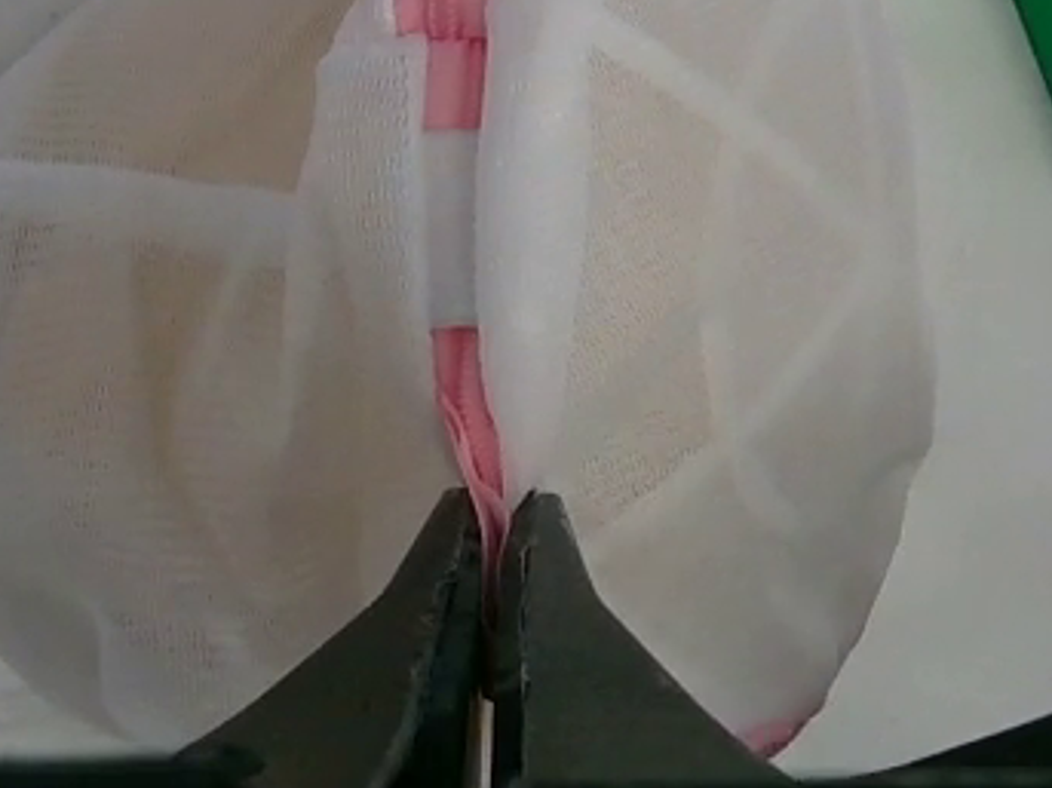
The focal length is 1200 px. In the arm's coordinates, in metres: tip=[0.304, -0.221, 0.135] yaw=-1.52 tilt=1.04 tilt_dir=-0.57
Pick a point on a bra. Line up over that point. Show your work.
Bra: at (170, 381)
Spot straight below the gripper: (93, 402)
Offset right in the image: about -0.018 m, after correcting for the viewing angle (in raw pixels, the point is right of the landing spot)
Offset up in the image: about 0.012 m
Image right, in the arm's axes = (cos(yaw), sin(yaw)) = (cos(-1.52), sin(-1.52)) = (0.051, -0.999)
Image up, in the arm's axes = (-sin(yaw), cos(yaw)) = (0.999, 0.051)
Move = offset right * image right + offset up * image up = -0.018 * (0.051, -0.999) + 0.012 * (0.999, 0.051) = (0.011, 0.019) m
Target = tip + move = (0.304, -0.221) + (0.011, 0.019) = (0.315, -0.202) m
Distance to move = sqrt(0.011^2 + 0.019^2) = 0.022 m
Already lined up (within 0.02 m)? 0.022 >= 0.02, so no
